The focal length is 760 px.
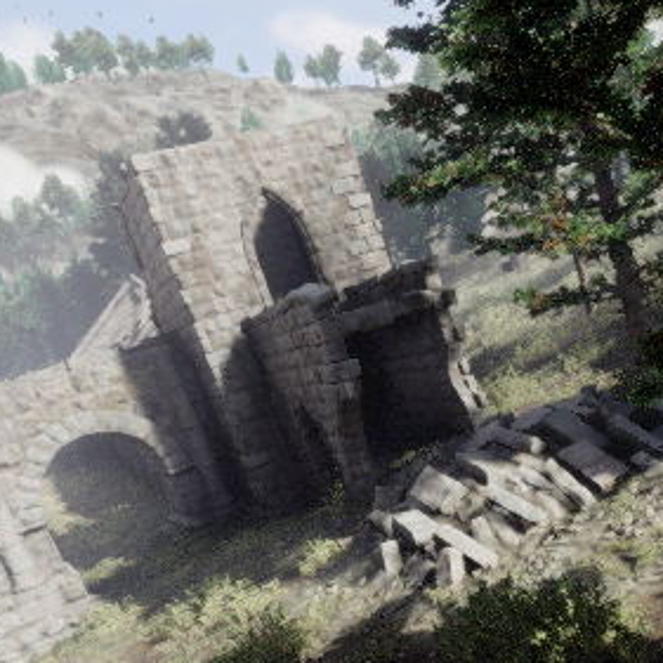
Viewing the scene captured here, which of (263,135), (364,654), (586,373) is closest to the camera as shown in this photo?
(364,654)

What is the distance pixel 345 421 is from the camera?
16.5 m

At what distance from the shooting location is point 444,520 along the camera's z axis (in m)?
12.5

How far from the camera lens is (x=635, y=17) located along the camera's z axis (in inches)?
232

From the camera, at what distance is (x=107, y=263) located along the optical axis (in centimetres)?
6144

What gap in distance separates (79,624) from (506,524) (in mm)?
13656

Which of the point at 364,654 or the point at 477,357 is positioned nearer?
the point at 364,654

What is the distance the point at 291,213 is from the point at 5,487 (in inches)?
417

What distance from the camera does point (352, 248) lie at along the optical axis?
22662 mm

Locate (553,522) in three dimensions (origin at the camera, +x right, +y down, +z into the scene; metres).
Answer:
(3.39, 2.91, 10.92)

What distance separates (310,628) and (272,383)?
30.3 feet

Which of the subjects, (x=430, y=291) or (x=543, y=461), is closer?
(x=543, y=461)

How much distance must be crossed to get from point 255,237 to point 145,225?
6.03 metres

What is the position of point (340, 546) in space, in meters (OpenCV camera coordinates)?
(0.19, 4.44, 15.15)

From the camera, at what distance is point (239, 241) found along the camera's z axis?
21647mm

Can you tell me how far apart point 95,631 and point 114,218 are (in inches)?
1716

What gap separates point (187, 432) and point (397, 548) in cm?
1158

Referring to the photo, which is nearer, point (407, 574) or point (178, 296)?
point (407, 574)

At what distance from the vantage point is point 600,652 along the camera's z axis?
278 inches

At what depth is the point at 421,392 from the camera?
65.6 ft

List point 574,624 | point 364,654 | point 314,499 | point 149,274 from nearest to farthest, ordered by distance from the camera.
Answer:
1. point 574,624
2. point 364,654
3. point 314,499
4. point 149,274

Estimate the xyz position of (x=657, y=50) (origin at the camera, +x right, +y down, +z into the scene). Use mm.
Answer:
(5138, -4259, 12420)

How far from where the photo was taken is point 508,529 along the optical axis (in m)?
11.2
